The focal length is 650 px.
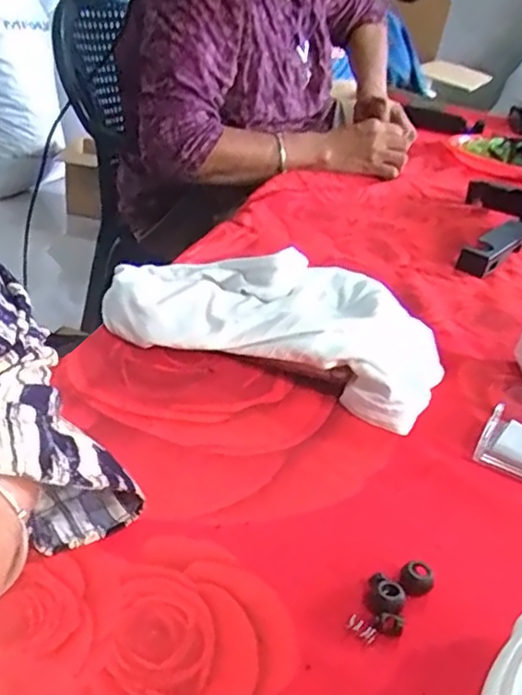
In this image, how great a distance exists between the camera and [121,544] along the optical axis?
0.30 m

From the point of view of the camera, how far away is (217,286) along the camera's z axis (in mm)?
463

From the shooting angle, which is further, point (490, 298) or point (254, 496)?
point (490, 298)

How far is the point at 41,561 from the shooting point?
0.28m

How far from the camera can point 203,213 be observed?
3.213 ft

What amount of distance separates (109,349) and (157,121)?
1.509 ft

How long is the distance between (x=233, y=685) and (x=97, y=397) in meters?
0.20

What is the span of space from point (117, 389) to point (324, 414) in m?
0.13

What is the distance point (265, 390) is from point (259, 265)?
3.74 inches

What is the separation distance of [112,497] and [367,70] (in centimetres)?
95.2

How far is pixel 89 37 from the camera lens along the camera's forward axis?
984 millimetres

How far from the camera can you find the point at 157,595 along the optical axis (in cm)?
27.7

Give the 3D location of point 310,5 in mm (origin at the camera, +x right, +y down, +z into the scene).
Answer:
(70, -486, 961)

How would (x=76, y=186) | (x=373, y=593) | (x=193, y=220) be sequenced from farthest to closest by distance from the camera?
(x=76, y=186) → (x=193, y=220) → (x=373, y=593)

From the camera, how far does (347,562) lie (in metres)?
0.31

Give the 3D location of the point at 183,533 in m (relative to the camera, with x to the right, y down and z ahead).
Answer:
(-0.038, 0.091, 0.311)

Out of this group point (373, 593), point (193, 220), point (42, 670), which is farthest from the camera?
point (193, 220)

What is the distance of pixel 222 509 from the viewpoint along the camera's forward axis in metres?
0.33

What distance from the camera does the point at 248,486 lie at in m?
0.35

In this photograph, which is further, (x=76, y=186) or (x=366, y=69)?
(x=76, y=186)

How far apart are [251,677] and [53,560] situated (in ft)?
0.33

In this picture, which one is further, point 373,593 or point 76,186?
point 76,186

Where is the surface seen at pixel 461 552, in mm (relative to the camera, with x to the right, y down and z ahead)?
(104, 106, 332)
